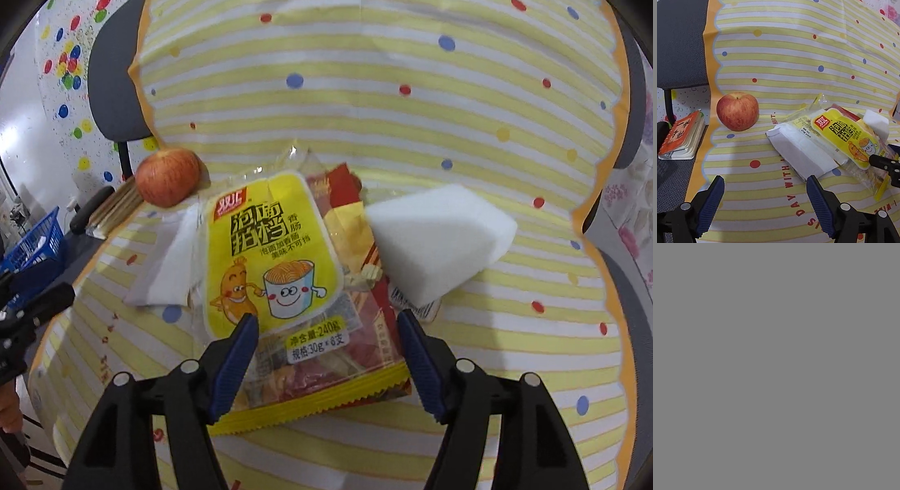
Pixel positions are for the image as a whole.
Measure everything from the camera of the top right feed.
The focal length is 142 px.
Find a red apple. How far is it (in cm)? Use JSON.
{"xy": [738, 111], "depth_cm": 22.8}
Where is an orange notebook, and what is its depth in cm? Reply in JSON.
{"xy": [683, 135], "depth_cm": 21.4}
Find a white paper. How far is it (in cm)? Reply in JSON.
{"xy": [800, 151], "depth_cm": 20.5}
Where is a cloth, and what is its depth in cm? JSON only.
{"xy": [786, 66], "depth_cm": 24.3}
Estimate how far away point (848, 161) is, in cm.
18.4
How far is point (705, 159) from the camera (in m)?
0.213
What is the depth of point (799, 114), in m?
0.281
